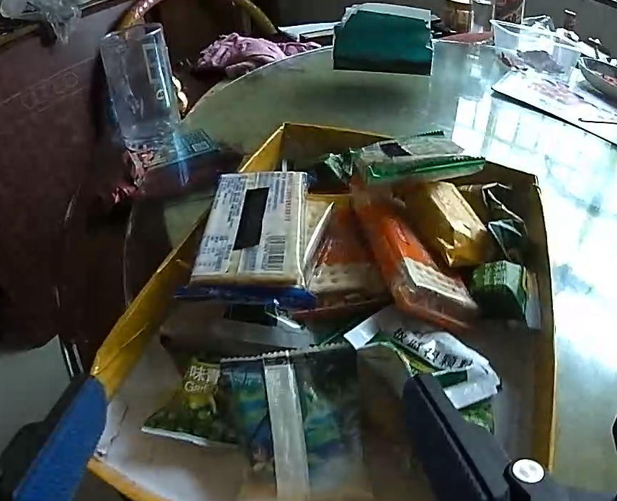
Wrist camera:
Q1. Measure point x=230, y=324 to point x=254, y=57, straight line. Answer in meters.
A1. Approximately 0.566 m

Q2. Measure point x=325, y=269 to point x=523, y=76, straight line. Answer in meters.
A2. Approximately 0.586 m

Q3. Measure point x=231, y=44 to point x=18, y=499, straight line. Answer in meters.
A3. Approximately 0.782 m

Q4. Camera-to-point x=254, y=57 range, in meters?
A4. Approximately 0.684 m

Q5. What's the camera depth reading for point x=18, y=499, in meters?
A5. Approximately 0.056 m

Q6. point x=325, y=269 vs point x=523, y=76, which is further away
A6. Point x=523, y=76

